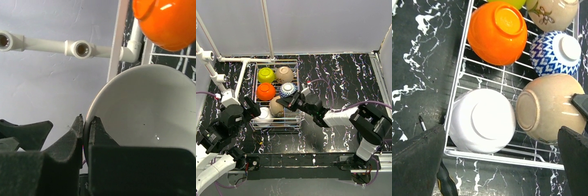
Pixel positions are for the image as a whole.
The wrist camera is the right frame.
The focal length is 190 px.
In the left-right direction, the blue-and-white bowl at <556, 52> is displaced from the claw by 99 mm right.
Relative to the gripper, the small screwdriver at <447, 184> is on the left.
Depth-wise, along the approach, the blue-and-white bowl at <556, 52> lies in front of the fingers by 220 mm.
Aligning the TCP with the white bowl at <482, 120> requires a shift to the left.
